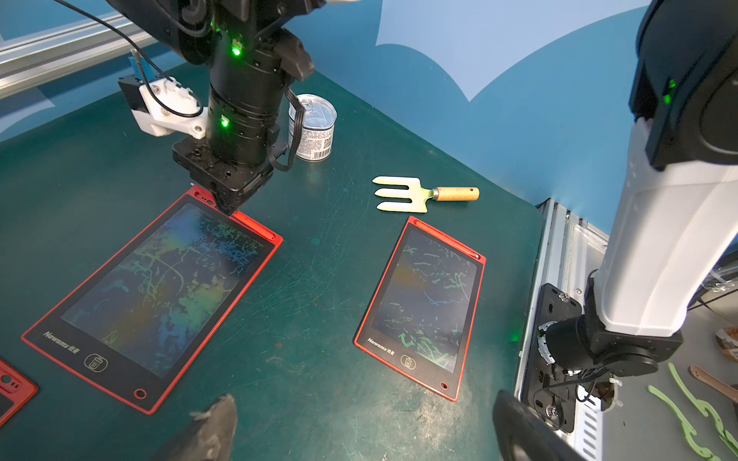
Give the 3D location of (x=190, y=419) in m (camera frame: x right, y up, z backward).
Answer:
(-0.166, -0.150, -0.246)

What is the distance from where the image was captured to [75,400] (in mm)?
232

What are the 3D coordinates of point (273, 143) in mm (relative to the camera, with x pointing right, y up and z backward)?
(-84, 92, -237)

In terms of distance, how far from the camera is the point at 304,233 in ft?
1.196

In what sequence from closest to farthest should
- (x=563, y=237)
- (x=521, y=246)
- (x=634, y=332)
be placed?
(x=634, y=332) → (x=521, y=246) → (x=563, y=237)

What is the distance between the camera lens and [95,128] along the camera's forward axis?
14.15 inches

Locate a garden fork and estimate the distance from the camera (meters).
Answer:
(419,194), 0.447 meters

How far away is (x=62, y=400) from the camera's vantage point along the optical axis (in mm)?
230

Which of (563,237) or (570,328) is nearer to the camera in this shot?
(570,328)

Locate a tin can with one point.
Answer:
[313, 127]

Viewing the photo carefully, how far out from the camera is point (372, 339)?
1.056 ft

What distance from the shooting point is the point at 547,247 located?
1.558ft

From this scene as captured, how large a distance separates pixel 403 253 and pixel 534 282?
0.769 ft

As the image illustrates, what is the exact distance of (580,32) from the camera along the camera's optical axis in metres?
0.372

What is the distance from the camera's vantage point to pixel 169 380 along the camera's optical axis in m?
0.255

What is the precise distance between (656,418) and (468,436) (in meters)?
0.318

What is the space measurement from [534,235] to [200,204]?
22.00 inches

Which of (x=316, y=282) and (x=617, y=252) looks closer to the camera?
(x=617, y=252)

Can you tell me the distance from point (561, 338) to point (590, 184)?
320 mm
